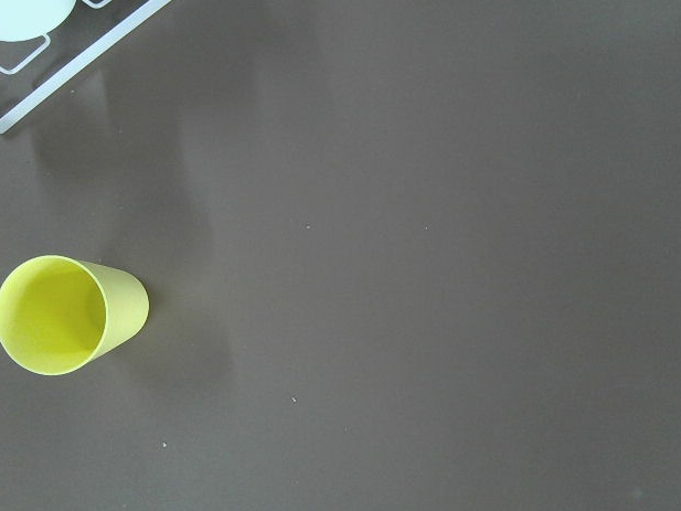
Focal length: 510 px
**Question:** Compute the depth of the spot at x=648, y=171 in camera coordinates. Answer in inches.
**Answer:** 14.9 in.

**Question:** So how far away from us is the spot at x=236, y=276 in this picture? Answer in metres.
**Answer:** The spot at x=236, y=276 sits about 0.397 m away.

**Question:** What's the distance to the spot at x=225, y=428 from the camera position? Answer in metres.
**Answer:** Close to 0.395 m.

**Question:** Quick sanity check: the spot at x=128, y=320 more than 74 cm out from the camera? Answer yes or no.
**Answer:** No

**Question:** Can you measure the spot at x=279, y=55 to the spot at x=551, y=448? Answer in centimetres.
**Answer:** Best guess: 36.1 cm.

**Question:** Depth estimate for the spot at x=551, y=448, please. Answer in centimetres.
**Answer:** 37.8 cm from the camera.

